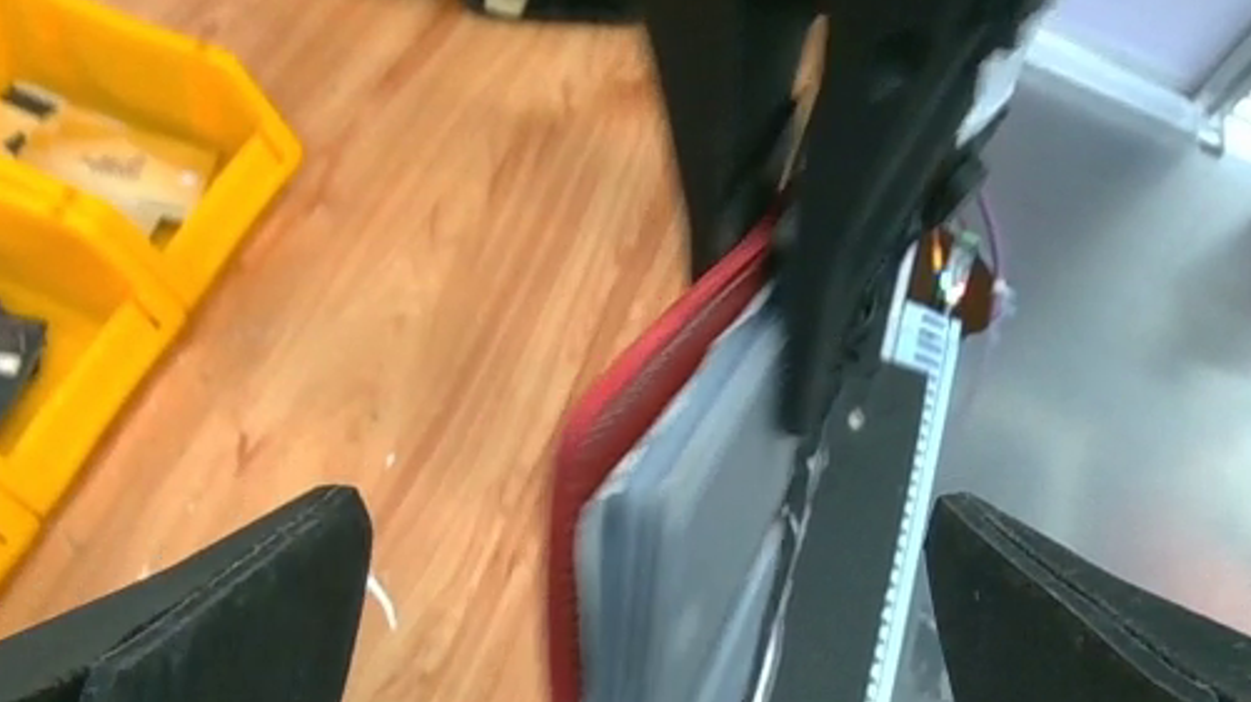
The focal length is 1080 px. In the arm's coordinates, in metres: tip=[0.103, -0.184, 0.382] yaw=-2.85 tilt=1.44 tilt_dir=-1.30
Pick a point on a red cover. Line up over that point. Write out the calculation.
Red cover: at (647, 373)
Spot straight below the gripper: (635, 505)
Offset right in the image ≈ -0.002 m
Offset up in the image ≈ 0.011 m
Image right, in the arm's axes = (cos(yaw), sin(yaw)) = (cos(-2.85), sin(-2.85)) = (-0.958, -0.287)
Image up, in the arm's axes = (-sin(yaw), cos(yaw)) = (0.287, -0.958)
Move = offset right × image right + offset up × image up = -0.002 × (-0.958, -0.287) + 0.011 × (0.287, -0.958) = (0.005, -0.010) m
Goal = tip + move = (0.103, -0.184) + (0.005, -0.010) = (0.108, -0.194) m
Length of the move = √(0.005² + (-0.010)²) = 0.011 m
Lined up already (within 0.02 m)? 0.011 < 0.02, so yes
